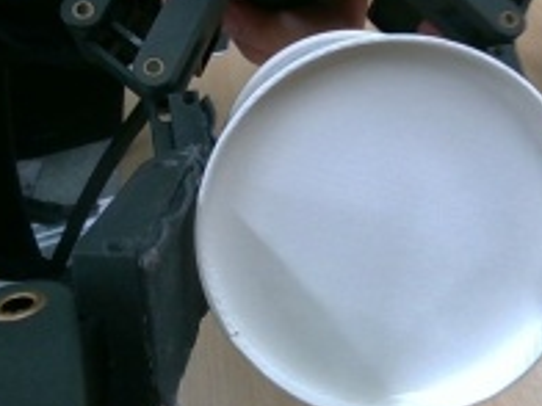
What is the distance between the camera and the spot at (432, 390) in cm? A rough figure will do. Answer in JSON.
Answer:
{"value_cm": 8}
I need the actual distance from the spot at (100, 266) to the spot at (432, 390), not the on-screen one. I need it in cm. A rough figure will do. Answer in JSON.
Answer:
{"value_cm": 5}
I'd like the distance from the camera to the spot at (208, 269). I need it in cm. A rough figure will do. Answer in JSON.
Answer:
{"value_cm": 8}
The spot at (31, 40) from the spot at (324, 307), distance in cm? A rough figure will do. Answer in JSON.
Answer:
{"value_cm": 26}
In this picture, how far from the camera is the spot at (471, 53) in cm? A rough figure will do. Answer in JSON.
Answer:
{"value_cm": 8}
